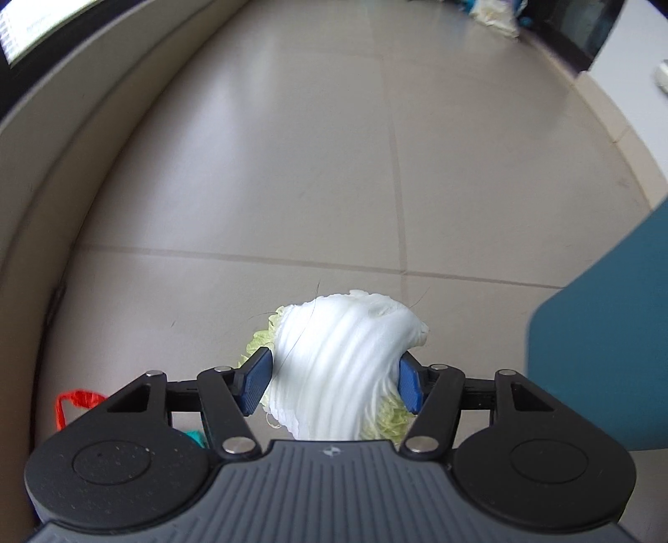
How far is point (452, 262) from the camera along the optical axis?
0.385 m

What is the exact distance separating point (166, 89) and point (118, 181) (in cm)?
27.4

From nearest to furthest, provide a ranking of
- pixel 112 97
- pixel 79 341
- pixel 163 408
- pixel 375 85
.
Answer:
pixel 163 408 < pixel 79 341 < pixel 112 97 < pixel 375 85

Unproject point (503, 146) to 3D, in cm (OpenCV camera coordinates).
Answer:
(33.7, -26.1, 51.1)

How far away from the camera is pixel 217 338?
318 mm

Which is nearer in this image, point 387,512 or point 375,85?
point 387,512

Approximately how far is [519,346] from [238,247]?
0.378 meters

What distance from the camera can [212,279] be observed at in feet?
1.133

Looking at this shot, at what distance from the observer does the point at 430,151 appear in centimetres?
47.2

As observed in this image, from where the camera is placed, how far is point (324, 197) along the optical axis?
16.06 inches

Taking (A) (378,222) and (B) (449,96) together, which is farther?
(B) (449,96)

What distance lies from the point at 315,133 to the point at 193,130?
213 millimetres

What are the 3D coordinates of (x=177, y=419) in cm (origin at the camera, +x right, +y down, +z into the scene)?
(-16.5, 14.8, 27.5)

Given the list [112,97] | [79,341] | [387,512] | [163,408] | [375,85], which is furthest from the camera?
[375,85]

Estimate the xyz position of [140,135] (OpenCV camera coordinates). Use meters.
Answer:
(-0.349, -0.259, 0.441)

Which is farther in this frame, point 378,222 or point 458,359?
point 378,222

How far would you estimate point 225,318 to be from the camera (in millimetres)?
328

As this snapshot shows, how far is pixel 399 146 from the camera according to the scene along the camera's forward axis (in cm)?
46.7

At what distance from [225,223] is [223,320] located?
0.128 m

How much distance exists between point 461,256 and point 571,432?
1.192ft

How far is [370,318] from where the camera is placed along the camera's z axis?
13.6 cm

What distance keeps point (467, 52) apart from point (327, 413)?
3.516 feet

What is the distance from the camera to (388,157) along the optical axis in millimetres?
454
